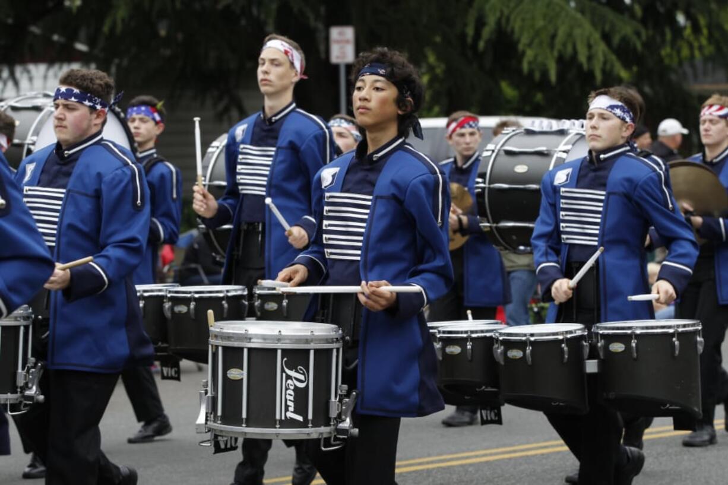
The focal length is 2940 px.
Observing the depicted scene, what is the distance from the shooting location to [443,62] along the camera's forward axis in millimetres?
35950

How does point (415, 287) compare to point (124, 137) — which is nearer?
point (415, 287)

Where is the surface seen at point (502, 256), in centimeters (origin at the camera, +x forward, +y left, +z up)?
(2267, -107, -11)

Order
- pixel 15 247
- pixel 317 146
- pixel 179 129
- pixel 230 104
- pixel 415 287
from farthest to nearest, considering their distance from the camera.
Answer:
1. pixel 179 129
2. pixel 230 104
3. pixel 317 146
4. pixel 415 287
5. pixel 15 247

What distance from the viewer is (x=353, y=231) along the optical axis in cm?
1143

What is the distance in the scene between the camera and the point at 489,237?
1829cm

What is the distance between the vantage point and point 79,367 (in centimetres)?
1201

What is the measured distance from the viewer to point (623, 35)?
113 ft

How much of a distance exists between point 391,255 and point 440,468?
18.9 ft

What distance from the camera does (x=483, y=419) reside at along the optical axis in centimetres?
1432

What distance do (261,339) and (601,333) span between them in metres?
2.33

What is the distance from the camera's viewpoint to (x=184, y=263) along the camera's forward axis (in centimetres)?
3041

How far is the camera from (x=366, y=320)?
11060 mm

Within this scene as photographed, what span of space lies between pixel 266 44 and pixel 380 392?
16.9ft

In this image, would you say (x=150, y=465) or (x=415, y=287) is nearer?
(x=415, y=287)

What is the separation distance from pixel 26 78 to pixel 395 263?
96.4 feet

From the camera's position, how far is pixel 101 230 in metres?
12.2

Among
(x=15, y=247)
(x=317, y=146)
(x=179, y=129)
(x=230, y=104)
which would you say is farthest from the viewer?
(x=179, y=129)

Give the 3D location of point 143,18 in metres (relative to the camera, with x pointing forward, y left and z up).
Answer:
(34.64, 2.60, 2.65)

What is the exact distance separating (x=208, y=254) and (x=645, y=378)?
17875mm

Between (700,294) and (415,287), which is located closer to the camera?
(415,287)

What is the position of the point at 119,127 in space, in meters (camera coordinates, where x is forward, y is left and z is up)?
(15.88, 1.32, 0.62)

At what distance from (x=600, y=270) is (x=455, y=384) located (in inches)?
33.3
